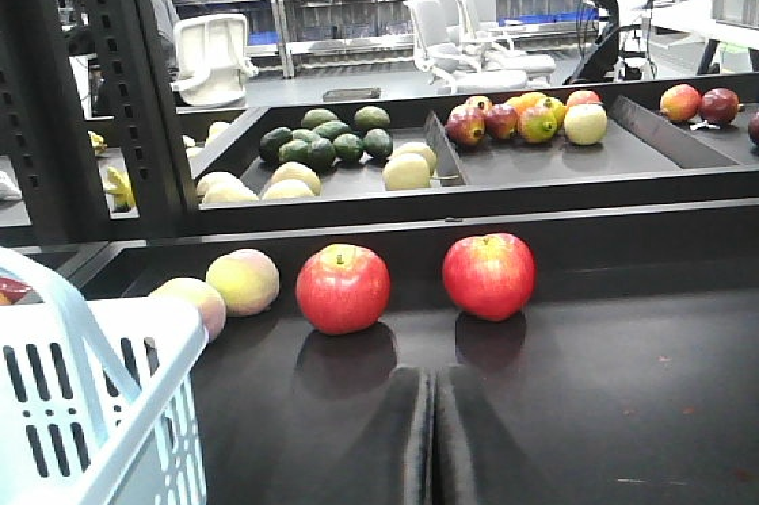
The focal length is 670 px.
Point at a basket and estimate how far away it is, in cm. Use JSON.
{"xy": [100, 455], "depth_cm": 31.5}
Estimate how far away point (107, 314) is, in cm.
46.1
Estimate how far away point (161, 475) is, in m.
0.397
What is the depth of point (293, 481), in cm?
50.9
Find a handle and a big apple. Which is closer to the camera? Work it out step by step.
Handle: pixel (79, 329), depth ≈ 30.7 cm
Big apple: pixel (342, 283), depth ≈ 67.1 cm
Depths: 30.7 < 67.1
Closer to the camera: handle
